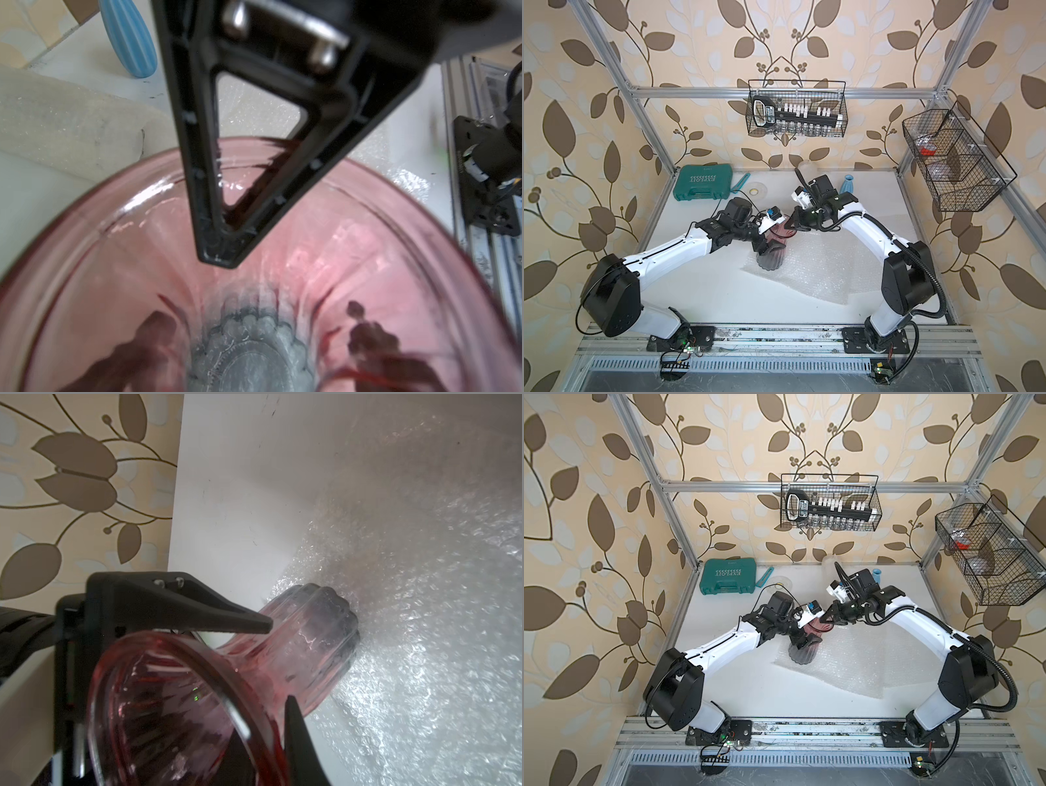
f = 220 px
The gripper is lined up with the rolled bubble-wrap tube located at column 33, row 118 once it moves 24.0 centimeters to the left and 5.1 centimeters up.
In the pointing direction, the distance still to close between the jaws and the rolled bubble-wrap tube located at column 33, row 118 is 17.7 centimeters.
